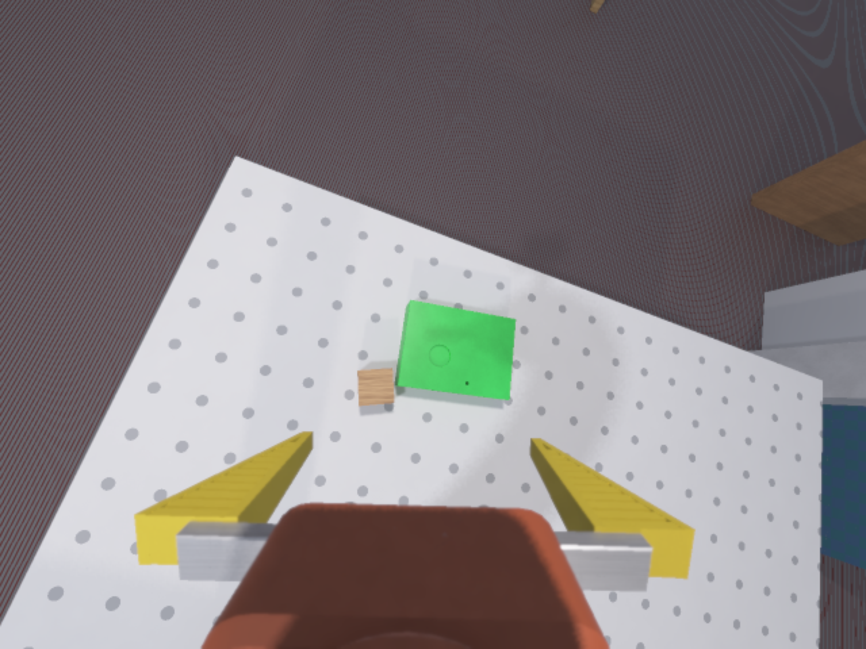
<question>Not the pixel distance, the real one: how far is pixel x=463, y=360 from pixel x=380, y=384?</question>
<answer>10.9 centimeters</answer>
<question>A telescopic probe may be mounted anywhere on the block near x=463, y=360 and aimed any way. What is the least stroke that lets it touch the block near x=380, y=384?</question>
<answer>0.5 centimeters</answer>
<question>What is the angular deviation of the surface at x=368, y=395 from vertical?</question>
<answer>90 degrees</answer>
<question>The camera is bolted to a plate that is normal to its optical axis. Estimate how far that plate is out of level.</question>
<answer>16 degrees</answer>
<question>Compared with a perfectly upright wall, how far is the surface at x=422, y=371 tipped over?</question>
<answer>90 degrees</answer>
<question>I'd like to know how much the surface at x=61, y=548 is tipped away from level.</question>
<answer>0 degrees</answer>
